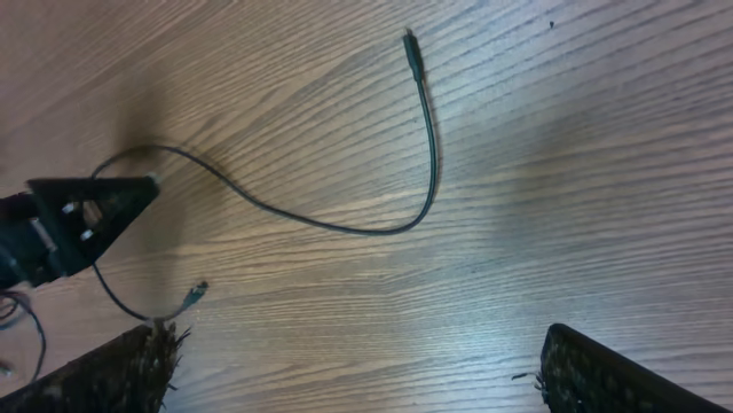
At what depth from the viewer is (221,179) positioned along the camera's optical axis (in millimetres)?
389

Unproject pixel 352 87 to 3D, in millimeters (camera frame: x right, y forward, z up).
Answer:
(-9, 313, 98)

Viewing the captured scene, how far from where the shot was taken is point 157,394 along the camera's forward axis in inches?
3.40

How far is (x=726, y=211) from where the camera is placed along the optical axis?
24.3 centimetres

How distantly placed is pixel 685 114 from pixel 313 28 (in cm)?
27.6

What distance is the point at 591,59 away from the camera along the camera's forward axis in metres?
0.247

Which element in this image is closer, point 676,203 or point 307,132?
point 676,203

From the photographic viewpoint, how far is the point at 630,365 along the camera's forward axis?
7.2 centimetres

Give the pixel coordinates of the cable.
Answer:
[343, 227]

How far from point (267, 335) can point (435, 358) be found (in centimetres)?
19.3

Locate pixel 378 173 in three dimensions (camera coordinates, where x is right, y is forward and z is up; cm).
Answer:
(1.3, 32.4, 2.7)

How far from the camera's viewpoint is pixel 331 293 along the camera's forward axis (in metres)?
0.376

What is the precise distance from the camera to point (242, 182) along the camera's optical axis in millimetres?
381

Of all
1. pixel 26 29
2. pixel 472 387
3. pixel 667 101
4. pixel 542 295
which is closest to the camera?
pixel 667 101

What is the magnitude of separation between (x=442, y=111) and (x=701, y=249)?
203 millimetres

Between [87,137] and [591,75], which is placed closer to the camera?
[591,75]

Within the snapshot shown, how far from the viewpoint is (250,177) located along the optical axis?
1.229 feet

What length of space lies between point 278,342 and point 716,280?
0.392m
